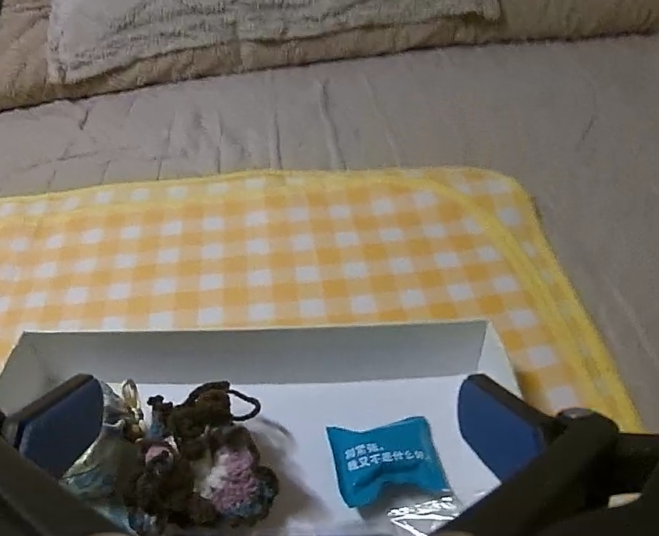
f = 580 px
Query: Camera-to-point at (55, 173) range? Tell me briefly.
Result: 24.1 in from the camera.
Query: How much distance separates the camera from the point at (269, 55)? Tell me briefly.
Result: Roughly 31.7 in.
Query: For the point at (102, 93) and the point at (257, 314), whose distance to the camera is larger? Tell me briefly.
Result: That's the point at (102, 93).
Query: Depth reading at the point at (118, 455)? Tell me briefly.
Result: Maybe 11.5 in.
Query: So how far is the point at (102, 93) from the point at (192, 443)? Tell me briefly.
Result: That's roughly 25.8 in.
